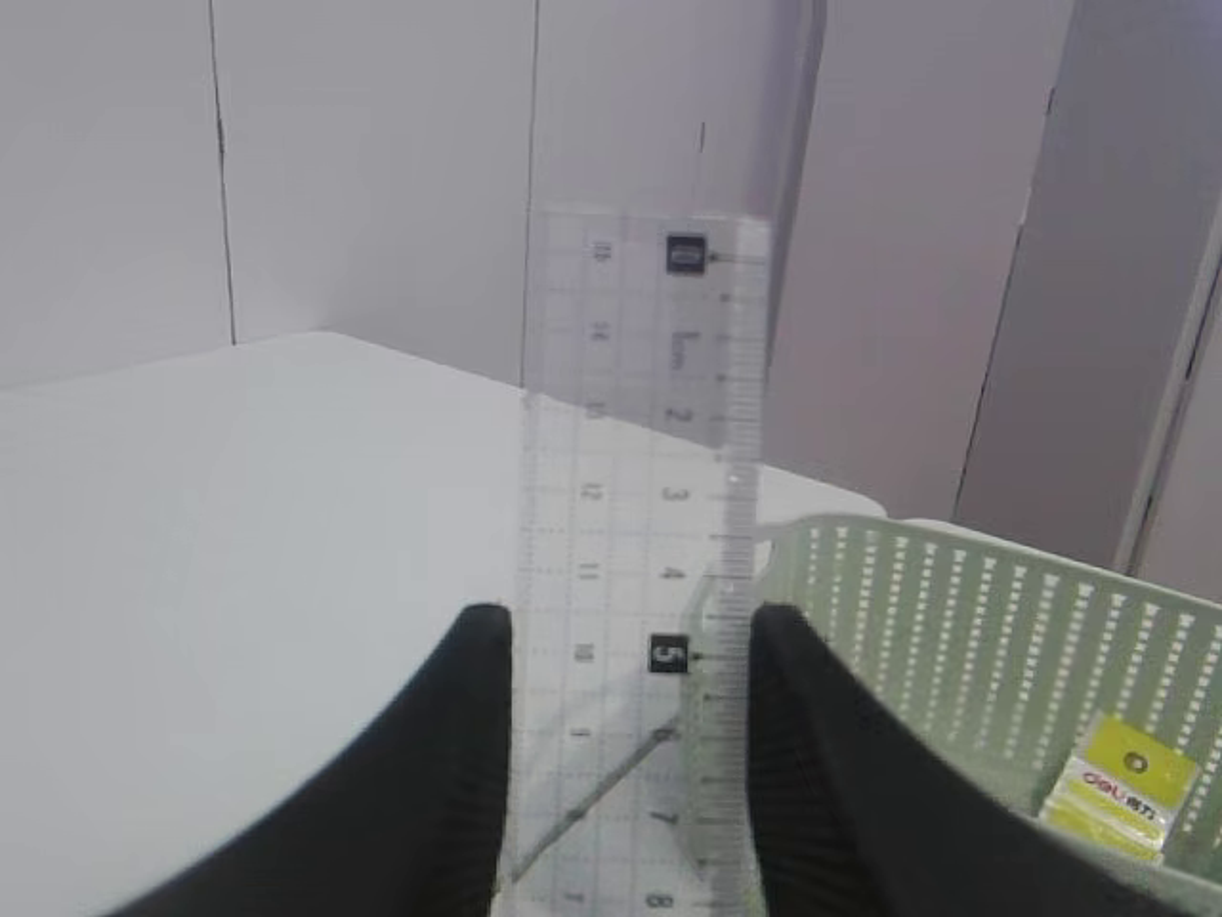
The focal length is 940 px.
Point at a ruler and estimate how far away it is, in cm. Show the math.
Location: (646, 306)
Edge pixels: (520, 562), (753, 573)
Apparent size = sqrt((753 - 520)^2 + (573 - 562)^2) = 233 px
Physical size ≈ 2.9 cm
Depth = focal length * physical size / apparent size = 940 * 2.9 / 233 = 11.7 cm
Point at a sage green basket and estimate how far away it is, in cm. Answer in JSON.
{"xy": [995, 644], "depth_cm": 37.8}
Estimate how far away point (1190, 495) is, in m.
1.493
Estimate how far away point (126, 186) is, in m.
0.744
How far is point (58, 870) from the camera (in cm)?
30.5
